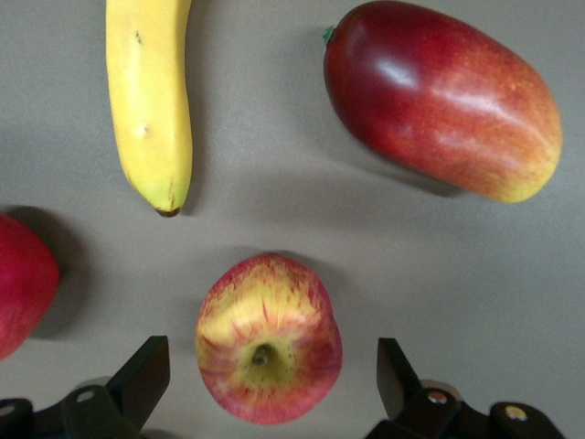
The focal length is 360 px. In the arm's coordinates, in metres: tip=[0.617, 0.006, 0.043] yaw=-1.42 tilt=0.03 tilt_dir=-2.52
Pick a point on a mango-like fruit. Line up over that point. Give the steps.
Mango-like fruit: pixel (445, 97)
Where the gripper would land: (273, 357)
Error right in the picture ~ 0.073 m
Error up in the picture ~ 0.112 m
Picture right, in the arm's axes = (cos(yaw), sin(yaw)) = (cos(-1.42), sin(-1.42)) = (0.150, -0.989)
Picture up, in the arm's axes = (-sin(yaw), cos(yaw)) = (0.989, 0.150)
Move = error right * picture right + error up * picture up = 0.073 * (0.150, -0.989) + 0.112 * (0.989, 0.150) = (0.122, -0.055) m
Goal = tip + move = (0.617, 0.006) + (0.122, -0.055) = (0.739, -0.049) m
Distance to move = sqrt(0.122**2 + (-0.055)**2) = 0.134 m
Lined up before the move (within 0.02 m)? 0.134 >= 0.02, so no
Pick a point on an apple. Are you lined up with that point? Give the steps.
Apple: pixel (270, 337)
Where the gripper would land: (273, 357)
Error right in the picture ~ -0.001 m
Error up in the picture ~ 0.016 m
Picture right, in the arm's axes = (cos(yaw), sin(yaw)) = (cos(-1.42), sin(-1.42)) = (0.150, -0.989)
Picture up, in the arm's axes = (-sin(yaw), cos(yaw)) = (0.989, 0.150)
Move = error right * picture right + error up * picture up = -0.001 * (0.150, -0.989) + 0.016 * (0.989, 0.150) = (0.016, 0.003) m
Goal = tip + move = (0.617, 0.006) + (0.016, 0.003) = (0.633, 0.009) m
Distance to move = sqrt(0.016**2 + 0.003**2) = 0.016 m
Lined up (within 0.02 m)? 0.016 < 0.02, so yes
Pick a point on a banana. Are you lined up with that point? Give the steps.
Banana: pixel (148, 96)
Where the gripper would land: (273, 357)
Error right in the picture ~ -0.053 m
Error up in the picture ~ 0.120 m
Picture right, in the arm's axes = (cos(yaw), sin(yaw)) = (cos(-1.42), sin(-1.42)) = (0.150, -0.989)
Picture up, in the arm's axes = (-sin(yaw), cos(yaw)) = (0.989, 0.150)
Move = error right * picture right + error up * picture up = -0.053 * (0.150, -0.989) + 0.120 * (0.989, 0.150) = (0.111, 0.070) m
Goal = tip + move = (0.617, 0.006) + (0.111, 0.070) = (0.728, 0.076) m
Distance to move = sqrt(0.111**2 + 0.070**2) = 0.131 m
Lined up (within 0.02 m)? 0.131 >= 0.02, so no
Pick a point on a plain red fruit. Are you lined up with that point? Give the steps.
Plain red fruit: pixel (23, 283)
Where the gripper would land: (273, 357)
Error right in the picture ~ -0.116 m
Error up in the picture ~ 0.037 m
Picture right, in the arm's axes = (cos(yaw), sin(yaw)) = (cos(-1.42), sin(-1.42)) = (0.150, -0.989)
Picture up, in the arm's axes = (-sin(yaw), cos(yaw)) = (0.989, 0.150)
Move = error right * picture right + error up * picture up = -0.116 * (0.150, -0.989) + 0.037 * (0.989, 0.150) = (0.019, 0.120) m
Goal = tip + move = (0.617, 0.006) + (0.019, 0.120) = (0.636, 0.126) m
Distance to move = sqrt(0.019**2 + 0.120**2) = 0.121 m
Lined up (within 0.02 m)? 0.121 >= 0.02, so no
